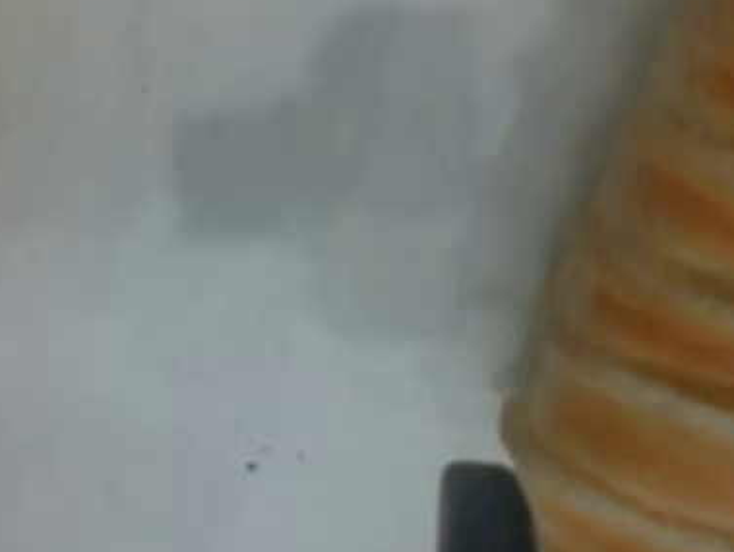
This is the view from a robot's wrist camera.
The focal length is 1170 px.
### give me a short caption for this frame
Blurry close-up of a ribbed orange-brown object on a pale surface, with a dark gripper tip at the bottom edge.

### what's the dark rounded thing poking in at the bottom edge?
likely the gripper's fingertip

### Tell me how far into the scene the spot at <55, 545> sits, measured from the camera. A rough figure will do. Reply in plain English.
222 mm.

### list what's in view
A ribbed tan and orange-brown object, a dark rounded gripper tip, and a pale grey surface with shadows and a few dark specks.

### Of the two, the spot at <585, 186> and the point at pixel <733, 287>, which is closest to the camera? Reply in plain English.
Pretty sure it's the point at pixel <733, 287>.

